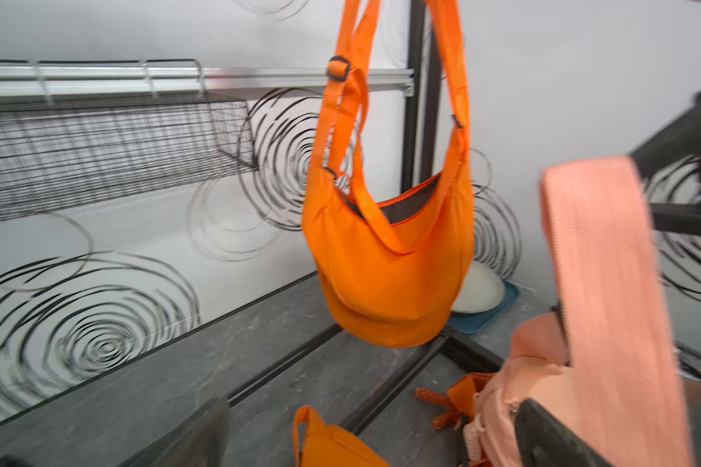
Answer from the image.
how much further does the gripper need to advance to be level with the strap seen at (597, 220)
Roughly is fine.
~3 inches
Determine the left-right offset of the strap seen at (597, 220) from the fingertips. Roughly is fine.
4 inches right
